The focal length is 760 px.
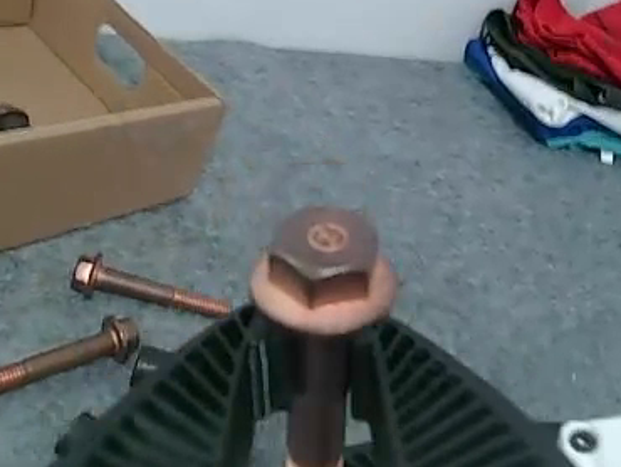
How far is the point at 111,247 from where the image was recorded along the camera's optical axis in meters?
0.385

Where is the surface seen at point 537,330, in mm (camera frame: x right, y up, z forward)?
(140, -59, 462)

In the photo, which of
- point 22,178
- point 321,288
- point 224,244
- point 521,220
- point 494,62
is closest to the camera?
point 321,288

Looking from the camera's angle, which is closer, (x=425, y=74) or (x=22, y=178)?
(x=22, y=178)

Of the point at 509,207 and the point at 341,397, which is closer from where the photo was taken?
the point at 341,397

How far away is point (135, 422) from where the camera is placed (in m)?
0.100

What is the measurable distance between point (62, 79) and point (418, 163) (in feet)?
0.828

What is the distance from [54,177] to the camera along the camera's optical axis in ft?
1.102

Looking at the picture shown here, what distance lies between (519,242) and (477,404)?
447 millimetres

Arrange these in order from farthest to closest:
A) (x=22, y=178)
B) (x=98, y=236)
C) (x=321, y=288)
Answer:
(x=98, y=236) > (x=22, y=178) > (x=321, y=288)

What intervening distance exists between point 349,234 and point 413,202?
0.401 m

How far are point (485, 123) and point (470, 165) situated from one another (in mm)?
85

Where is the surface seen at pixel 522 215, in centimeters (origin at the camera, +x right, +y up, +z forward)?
(15.9, 1.3, 55.8)

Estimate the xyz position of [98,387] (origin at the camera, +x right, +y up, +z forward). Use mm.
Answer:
(-87, -63, 324)

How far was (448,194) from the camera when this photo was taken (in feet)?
1.784

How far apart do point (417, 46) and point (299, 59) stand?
14.3 centimetres

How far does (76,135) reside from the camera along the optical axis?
32.7 centimetres

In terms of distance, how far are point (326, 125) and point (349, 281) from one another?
446 millimetres

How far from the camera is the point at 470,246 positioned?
503 millimetres

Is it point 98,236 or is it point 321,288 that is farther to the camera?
point 98,236

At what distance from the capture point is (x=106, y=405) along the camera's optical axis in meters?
0.318

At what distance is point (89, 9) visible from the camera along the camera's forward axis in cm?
44.9

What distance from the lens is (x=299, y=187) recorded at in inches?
18.93
